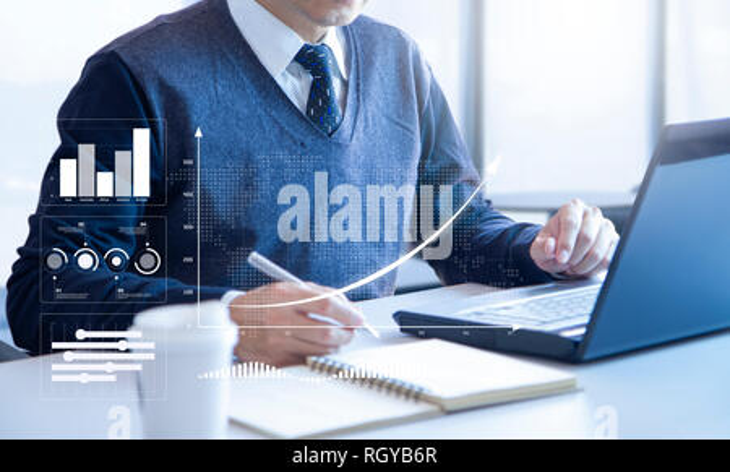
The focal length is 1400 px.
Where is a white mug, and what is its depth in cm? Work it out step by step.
Pixel: (185, 370)
Edges: (180, 438), (192, 305)
Span in the image = sqrt((192 - 180)^2 + (438 - 305)^2) = 134 px
Physical span ≈ 9.3 cm
Depth = focal length * physical span / span in the image = 1400 * 9.3 / 134 = 97.2 cm
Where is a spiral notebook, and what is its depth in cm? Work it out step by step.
Pixel: (385, 390)
Edges: (229, 409), (573, 377)
Span in the image = sqrt((573 - 229)^2 + (409 - 377)^2) = 345 px
Physical span ≈ 27.3 cm
Depth = focal length * physical span / span in the image = 1400 * 27.3 / 345 = 110.8 cm
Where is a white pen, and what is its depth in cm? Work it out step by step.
Pixel: (294, 279)
Edges: (249, 255), (378, 333)
Span in the image = sqrt((378 - 249)^2 + (333 - 255)^2) = 151 px
Physical span ≈ 13.9 cm
Depth = focal length * physical span / span in the image = 1400 * 13.9 / 151 = 128.9 cm
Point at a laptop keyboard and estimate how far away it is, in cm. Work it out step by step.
Pixel: (541, 310)
Edges: (461, 315), (594, 305)
Span in the image = sqrt((594 - 461)^2 + (315 - 305)^2) = 133 px
Physical span ≈ 12.4 cm
Depth = focal length * physical span / span in the image = 1400 * 12.4 / 133 = 130.5 cm
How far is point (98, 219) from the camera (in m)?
1.231
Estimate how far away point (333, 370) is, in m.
1.146
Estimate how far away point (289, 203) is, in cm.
145.5
